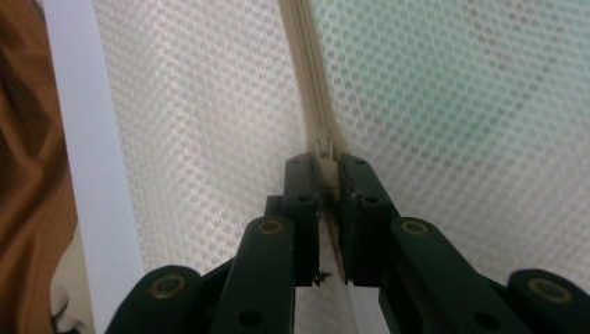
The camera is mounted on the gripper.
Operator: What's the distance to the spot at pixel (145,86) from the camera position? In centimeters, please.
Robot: 12.9 centimeters.
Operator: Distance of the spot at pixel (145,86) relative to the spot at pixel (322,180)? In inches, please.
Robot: 3.5 inches.
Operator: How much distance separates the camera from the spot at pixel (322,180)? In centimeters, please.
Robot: 9.8 centimeters.
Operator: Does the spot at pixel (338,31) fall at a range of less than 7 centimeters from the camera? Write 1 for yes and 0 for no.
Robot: 0
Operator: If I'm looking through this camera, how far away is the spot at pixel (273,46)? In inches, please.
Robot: 4.6 inches.
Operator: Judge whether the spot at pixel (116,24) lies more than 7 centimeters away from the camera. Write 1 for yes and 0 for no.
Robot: 1
